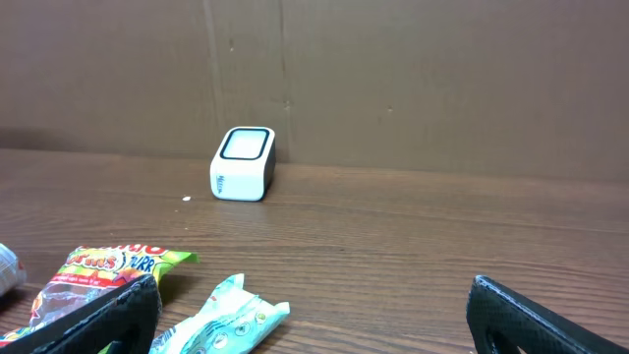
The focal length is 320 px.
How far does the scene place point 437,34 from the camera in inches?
20.53

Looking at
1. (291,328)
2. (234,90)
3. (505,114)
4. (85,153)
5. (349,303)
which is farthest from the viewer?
(85,153)

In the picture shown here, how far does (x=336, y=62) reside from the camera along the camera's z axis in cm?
56.9

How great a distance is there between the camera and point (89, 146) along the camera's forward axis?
2.451ft

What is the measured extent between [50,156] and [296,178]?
584 mm

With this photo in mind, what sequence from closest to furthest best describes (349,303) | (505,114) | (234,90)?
(349,303) < (505,114) < (234,90)

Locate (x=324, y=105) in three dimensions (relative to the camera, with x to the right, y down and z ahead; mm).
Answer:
(25, -133, 605)

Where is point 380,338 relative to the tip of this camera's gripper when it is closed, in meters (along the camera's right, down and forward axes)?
(0.063, 0.114, 0.194)

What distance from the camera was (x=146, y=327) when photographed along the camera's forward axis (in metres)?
0.09

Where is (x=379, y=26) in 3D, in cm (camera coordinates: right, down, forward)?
(11.4, -25.1, 53.2)

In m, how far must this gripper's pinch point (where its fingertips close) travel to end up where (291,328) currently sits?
0.23

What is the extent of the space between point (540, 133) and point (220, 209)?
1.838 feet

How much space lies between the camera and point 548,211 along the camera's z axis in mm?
476

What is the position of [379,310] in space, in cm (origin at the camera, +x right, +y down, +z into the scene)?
(6.8, 13.4, 31.7)

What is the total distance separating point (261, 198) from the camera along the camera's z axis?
53.0 cm

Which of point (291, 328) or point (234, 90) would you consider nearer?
point (291, 328)

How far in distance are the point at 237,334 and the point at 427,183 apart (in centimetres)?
42.8

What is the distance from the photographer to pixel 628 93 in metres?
0.51

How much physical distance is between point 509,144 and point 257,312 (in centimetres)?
53.2

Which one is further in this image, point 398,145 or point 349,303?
point 398,145

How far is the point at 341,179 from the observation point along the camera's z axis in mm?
589

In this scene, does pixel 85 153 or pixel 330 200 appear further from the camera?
pixel 85 153

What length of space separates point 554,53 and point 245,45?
20.40 inches

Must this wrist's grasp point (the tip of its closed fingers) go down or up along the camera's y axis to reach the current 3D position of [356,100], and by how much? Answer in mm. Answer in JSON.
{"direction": "up", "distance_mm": 173}

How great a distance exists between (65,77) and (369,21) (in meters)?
0.65

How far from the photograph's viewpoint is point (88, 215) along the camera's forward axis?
1.601ft

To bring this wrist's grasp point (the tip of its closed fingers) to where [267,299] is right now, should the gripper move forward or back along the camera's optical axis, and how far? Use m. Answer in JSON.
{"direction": "forward", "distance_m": 0.238}
